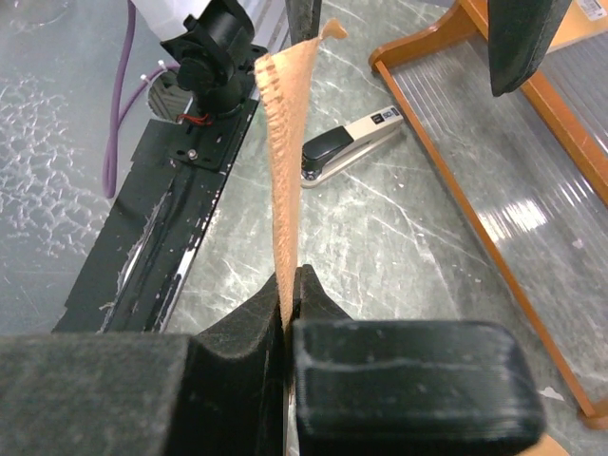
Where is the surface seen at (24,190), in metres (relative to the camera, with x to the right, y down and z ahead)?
(-0.358, -0.044, 0.461)

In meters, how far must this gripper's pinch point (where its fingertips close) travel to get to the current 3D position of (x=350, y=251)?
0.30

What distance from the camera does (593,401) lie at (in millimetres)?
390

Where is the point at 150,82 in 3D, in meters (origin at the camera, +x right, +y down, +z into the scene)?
(-0.220, -0.196, 0.509)

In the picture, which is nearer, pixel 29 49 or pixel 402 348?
pixel 402 348

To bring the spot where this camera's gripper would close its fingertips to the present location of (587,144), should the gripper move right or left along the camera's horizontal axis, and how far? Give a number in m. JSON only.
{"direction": "right", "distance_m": 0.233}

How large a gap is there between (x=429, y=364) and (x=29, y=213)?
0.55m

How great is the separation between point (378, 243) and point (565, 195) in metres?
0.25

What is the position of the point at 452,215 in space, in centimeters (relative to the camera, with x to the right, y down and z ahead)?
(17.3, -1.2, 45.7)

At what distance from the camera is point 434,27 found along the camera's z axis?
492 millimetres

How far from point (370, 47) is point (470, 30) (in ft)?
0.47

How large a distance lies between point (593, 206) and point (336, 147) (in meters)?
0.33

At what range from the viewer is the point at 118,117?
1.620 ft

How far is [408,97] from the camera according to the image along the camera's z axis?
51.0 cm

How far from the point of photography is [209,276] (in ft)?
1.41

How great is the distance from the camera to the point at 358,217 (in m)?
0.46

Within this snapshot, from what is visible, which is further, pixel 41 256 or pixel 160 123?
pixel 160 123

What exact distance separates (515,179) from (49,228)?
57.9 cm

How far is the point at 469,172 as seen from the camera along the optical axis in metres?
0.47

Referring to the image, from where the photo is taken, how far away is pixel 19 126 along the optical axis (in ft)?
1.61

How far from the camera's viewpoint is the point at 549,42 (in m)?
0.10

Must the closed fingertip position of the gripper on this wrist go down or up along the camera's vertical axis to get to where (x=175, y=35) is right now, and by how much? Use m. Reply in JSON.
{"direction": "up", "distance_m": 0.199}

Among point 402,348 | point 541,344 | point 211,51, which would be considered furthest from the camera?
point 541,344

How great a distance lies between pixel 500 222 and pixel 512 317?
0.371 ft

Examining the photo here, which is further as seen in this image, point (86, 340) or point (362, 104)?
point (362, 104)

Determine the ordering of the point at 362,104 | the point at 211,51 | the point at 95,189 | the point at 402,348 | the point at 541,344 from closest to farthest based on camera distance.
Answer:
the point at 402,348
the point at 211,51
the point at 541,344
the point at 95,189
the point at 362,104

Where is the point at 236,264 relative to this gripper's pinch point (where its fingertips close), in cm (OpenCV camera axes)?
(-8.4, 2.9, 28.6)
